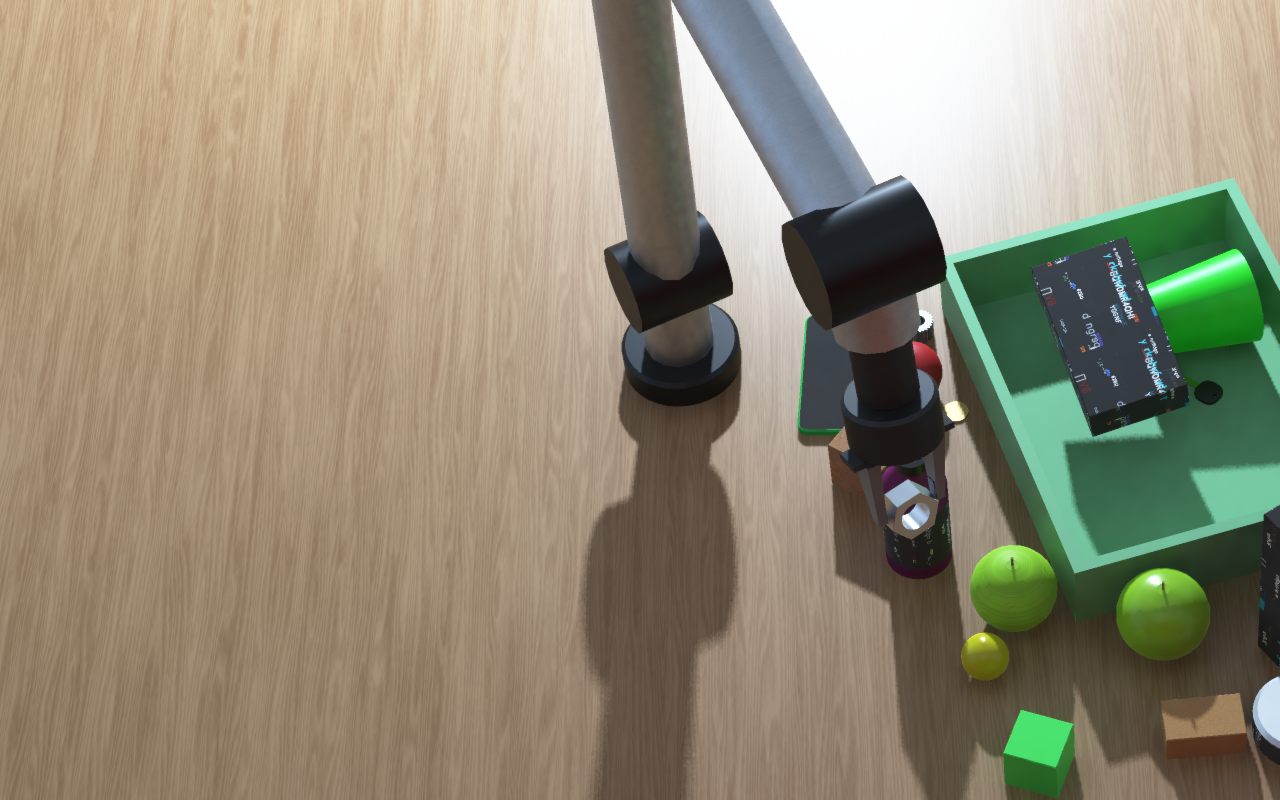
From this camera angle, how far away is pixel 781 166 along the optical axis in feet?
8.280

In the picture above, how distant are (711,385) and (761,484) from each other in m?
0.119

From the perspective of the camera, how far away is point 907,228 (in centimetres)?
247.6

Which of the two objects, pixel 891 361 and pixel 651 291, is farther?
pixel 651 291

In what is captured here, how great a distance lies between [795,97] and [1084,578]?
66.1 centimetres

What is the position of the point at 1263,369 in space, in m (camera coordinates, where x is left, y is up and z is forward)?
(-0.594, 0.029, 3.193)

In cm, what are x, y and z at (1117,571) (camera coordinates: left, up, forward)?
(-42.6, -15.3, 299.3)

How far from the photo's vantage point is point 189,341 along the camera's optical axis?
11.091ft

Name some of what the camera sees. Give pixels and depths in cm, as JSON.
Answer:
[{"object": "ball", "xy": [985, 656], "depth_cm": 297.7}, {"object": "cup", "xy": [1210, 304], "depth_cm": 315.2}]

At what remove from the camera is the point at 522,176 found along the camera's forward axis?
3473 millimetres

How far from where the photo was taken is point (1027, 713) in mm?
2922

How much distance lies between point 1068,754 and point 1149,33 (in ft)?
3.007

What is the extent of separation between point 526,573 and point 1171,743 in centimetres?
62.9

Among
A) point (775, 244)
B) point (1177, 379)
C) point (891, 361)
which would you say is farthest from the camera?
point (775, 244)

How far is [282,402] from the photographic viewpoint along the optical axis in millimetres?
3314

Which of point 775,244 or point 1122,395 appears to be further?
point 775,244

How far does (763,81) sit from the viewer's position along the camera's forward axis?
2540 millimetres

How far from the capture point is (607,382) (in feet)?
10.767
